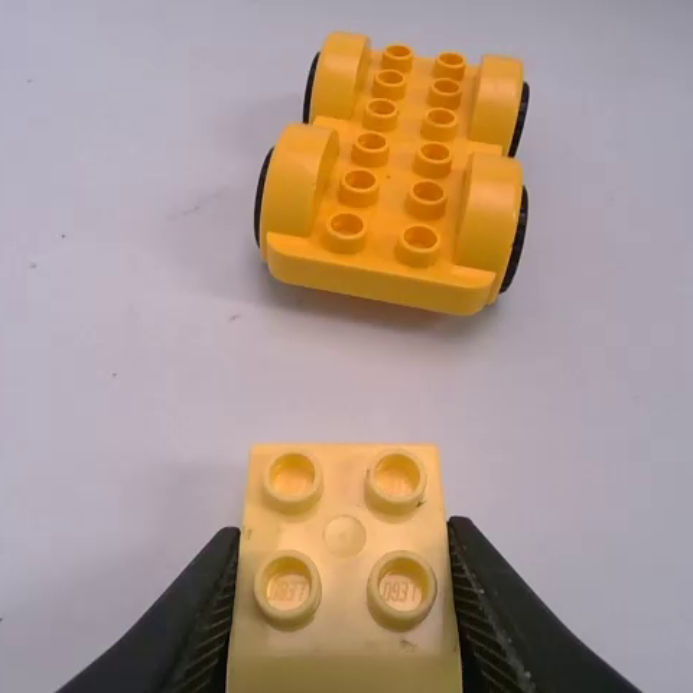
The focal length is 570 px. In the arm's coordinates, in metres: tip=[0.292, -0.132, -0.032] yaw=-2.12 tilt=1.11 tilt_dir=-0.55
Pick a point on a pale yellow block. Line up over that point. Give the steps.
Pale yellow block: at (345, 568)
Going straight down, the gripper lands at: (343, 556)
Offset right in the picture ≈ 0.000 m
Offset up in the picture ≈ -0.004 m
Picture right, in the arm's axes = (cos(yaw), sin(yaw)) = (cos(-2.12), sin(-2.12)) = (-0.522, -0.853)
Picture up, in the arm's axes = (-sin(yaw), cos(yaw)) = (0.853, -0.522)
Move = offset right × picture right + offset up × picture up = 0.000 × (-0.522, -0.853) + (-0.004) × (0.853, -0.522) = (-0.003, 0.002) m
Goal = tip + move = (0.292, -0.132) + (-0.003, 0.002) = (0.289, -0.130) m
Length of the move = √((-0.003)² + 0.002²) = 0.004 m
Lined up before the move (within 0.02 m)? 0.004 < 0.02, so yes
